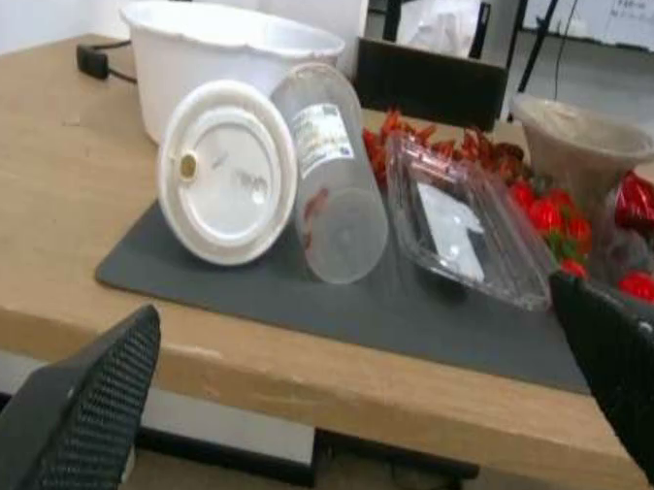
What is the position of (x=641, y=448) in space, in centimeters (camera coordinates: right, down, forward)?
(5.9, 2.9, 8.9)

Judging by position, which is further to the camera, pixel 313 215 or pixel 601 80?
pixel 601 80

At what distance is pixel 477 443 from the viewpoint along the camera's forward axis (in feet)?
0.756

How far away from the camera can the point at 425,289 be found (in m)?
0.315

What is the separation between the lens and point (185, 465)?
1071mm

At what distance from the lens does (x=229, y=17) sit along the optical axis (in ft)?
1.816

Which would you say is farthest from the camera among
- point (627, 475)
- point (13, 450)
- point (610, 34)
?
point (610, 34)

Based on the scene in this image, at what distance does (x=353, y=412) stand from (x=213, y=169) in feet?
0.427

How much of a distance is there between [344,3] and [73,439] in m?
0.729

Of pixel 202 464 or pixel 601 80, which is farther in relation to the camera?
pixel 601 80

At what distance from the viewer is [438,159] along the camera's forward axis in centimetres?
44.6

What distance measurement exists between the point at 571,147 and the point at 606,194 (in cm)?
4.8

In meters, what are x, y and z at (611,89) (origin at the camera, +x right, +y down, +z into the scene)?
(1.612, -0.655, 2.713)

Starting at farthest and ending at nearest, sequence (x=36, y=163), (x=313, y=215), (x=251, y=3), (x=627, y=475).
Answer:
(x=251, y=3), (x=36, y=163), (x=313, y=215), (x=627, y=475)

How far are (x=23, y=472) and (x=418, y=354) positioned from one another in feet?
0.705

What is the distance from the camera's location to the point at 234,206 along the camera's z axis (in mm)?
280

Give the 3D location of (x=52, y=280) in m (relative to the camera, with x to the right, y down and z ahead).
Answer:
(-0.152, 0.015, 0.257)

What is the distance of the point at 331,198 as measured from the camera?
280mm

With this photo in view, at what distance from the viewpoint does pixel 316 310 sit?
0.277 m

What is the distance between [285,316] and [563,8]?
100.30 inches

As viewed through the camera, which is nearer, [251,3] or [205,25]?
[205,25]

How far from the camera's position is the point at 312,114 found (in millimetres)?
331

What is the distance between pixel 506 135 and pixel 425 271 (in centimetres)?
47.3
